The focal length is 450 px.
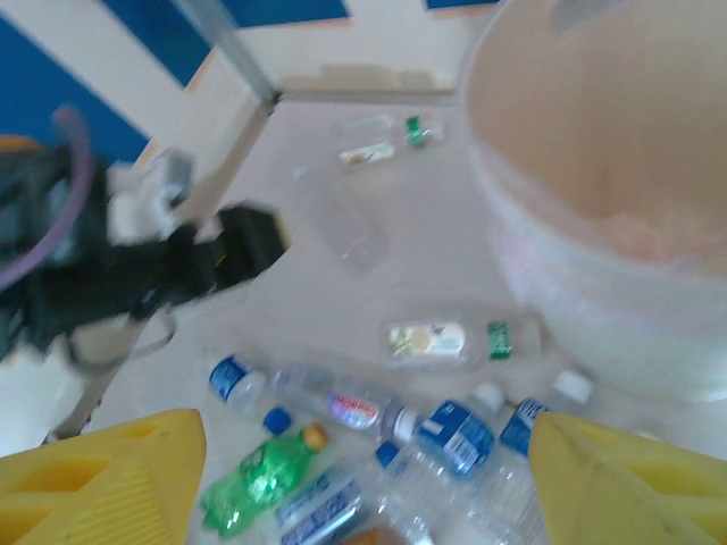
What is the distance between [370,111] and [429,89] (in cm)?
10.2

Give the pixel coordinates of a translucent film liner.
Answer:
(534, 273)

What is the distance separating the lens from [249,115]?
0.895 metres

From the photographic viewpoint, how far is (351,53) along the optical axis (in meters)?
0.719

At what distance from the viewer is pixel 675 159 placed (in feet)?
1.317

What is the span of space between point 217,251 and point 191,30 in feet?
1.953

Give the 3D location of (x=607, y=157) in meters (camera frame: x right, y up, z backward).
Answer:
(0.231, 0.108, -0.416)

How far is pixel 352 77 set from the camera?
0.767 metres

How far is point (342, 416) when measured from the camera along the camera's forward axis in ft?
1.537

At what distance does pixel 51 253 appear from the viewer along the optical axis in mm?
266

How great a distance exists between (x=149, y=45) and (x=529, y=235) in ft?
2.389

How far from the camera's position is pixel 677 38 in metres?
0.328

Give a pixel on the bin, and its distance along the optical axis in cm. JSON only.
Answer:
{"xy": [591, 261], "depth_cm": 19.2}

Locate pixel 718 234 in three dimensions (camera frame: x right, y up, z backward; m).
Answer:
(0.335, 0.036, -0.414)

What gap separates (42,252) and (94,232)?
3.2 cm

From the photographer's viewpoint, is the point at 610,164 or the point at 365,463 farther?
the point at 365,463

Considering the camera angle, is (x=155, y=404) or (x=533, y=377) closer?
(x=533, y=377)

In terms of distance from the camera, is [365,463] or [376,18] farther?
[376,18]

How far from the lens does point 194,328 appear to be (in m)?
0.683
